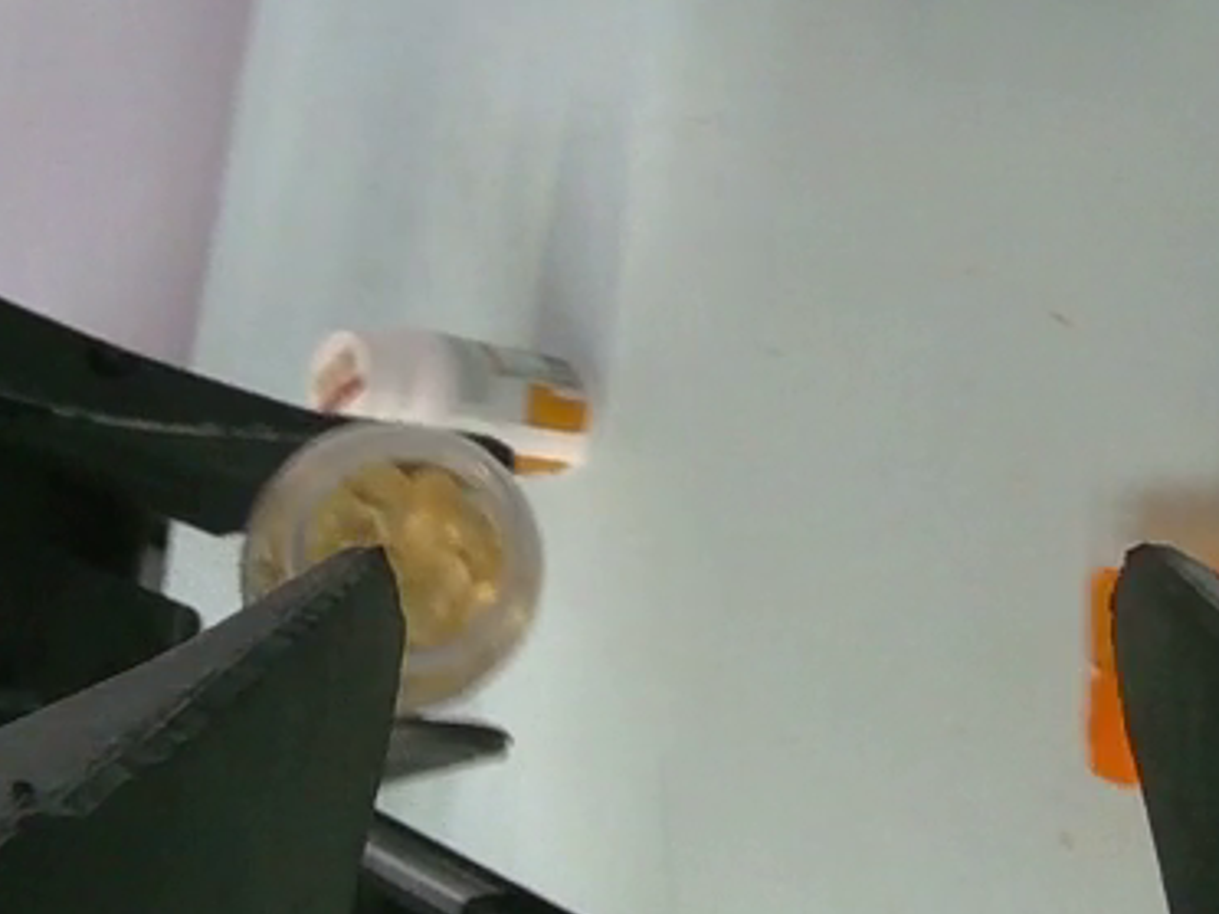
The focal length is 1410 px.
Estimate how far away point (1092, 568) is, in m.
0.41
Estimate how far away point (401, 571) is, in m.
0.25
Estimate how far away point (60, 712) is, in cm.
9.6
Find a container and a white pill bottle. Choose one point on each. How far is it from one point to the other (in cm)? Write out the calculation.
Container: at (398, 489), depth ~ 25.0 cm
White pill bottle: at (388, 375), depth ~ 49.6 cm
Difference across the image ~ 7.2 cm
Depth difference = 49.6 - 25.0 = 24.6 cm
Straight-line distance = sqrt(difference across the image**2 + depth difference**2) = sqrt(7.2**2 + 24.6**2) = 25.6 cm
